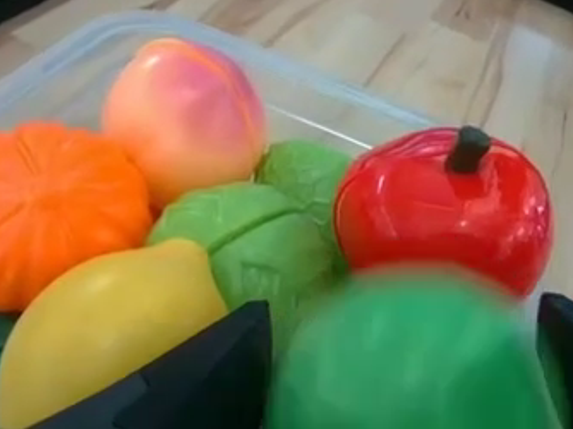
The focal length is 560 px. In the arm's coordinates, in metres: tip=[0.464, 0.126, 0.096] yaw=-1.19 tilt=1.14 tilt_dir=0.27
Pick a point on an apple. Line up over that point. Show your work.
Apple: at (445, 218)
Spot straight below the gripper: (401, 322)
Offset right in the image ≈ 0.011 m
Offset up in the image ≈ 0.027 m
Image right, in the arm's axes = (cos(yaw), sin(yaw)) = (cos(-1.19), sin(-1.19)) = (0.372, -0.928)
Image up, in the arm's axes = (-sin(yaw), cos(yaw)) = (0.928, 0.372)
Move = offset right × image right + offset up × image up = 0.011 × (0.372, -0.928) + 0.027 × (0.928, 0.372) = (0.029, 0.000) m
New position = tip + move = (0.464, 0.126) + (0.029, 0.000) = (0.493, 0.126) m
Length of the move = √(0.029² + 0.000²) = 0.029 m
Lined up to begin with (within 0.02 m)? 0.029 ≥ 0.02, so no
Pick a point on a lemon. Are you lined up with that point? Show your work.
Lemon: at (114, 323)
Spot straight below the gripper: (401, 322)
Offset right in the image ≈ -0.053 m
Offset up in the image ≈ -0.004 m
Image right, in the arm's axes = (cos(yaw), sin(yaw)) = (cos(-1.19), sin(-1.19)) = (0.372, -0.928)
Image up, in the arm's axes = (-sin(yaw), cos(yaw)) = (0.928, 0.372)
Move = offset right × image right + offset up × image up = -0.053 × (0.372, -0.928) + (-0.004) × (0.928, 0.372) = (-0.023, 0.048) m
New position = tip + move = (0.464, 0.126) + (-0.023, 0.048) = (0.441, 0.174) m
Length of the move = √((-0.023)² + 0.048²) = 0.053 m
Lined up (within 0.02 m)? 0.053 ≥ 0.02, so no
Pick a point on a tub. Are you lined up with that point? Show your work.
Tub: at (54, 57)
Spot straight below the gripper: (401, 322)
Offset right in the image ≈ -0.141 m
Offset up in the image ≈ 0.188 m
Image right, in the arm's axes = (cos(yaw), sin(yaw)) = (cos(-1.19), sin(-1.19)) = (0.372, -0.928)
Image up, in the arm's axes = (-sin(yaw), cos(yaw)) = (0.928, 0.372)
Move = offset right × image right + offset up × image up = -0.141 × (0.372, -0.928) + 0.188 × (0.928, 0.372) = (0.122, 0.201) m
New position = tip + move = (0.464, 0.126) + (0.122, 0.201) = (0.586, 0.327) m
Length of the move = √(0.122² + 0.201²) = 0.235 m
Lined up (within 0.02 m)? 0.235 ≥ 0.02, so no
